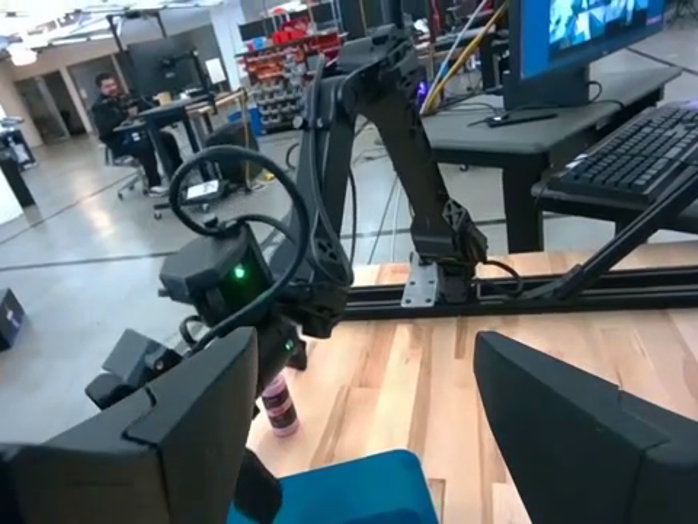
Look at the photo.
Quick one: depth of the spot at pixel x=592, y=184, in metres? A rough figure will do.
The depth is 0.80 m.
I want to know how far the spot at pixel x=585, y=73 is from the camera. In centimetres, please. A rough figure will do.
Roughly 100 cm.
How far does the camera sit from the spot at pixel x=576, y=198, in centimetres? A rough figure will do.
The depth is 84 cm.
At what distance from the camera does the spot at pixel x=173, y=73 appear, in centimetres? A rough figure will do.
That's 387 cm.
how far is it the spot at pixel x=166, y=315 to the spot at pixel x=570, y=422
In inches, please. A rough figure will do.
Just about 115 in.
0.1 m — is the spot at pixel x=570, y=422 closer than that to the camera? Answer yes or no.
Yes
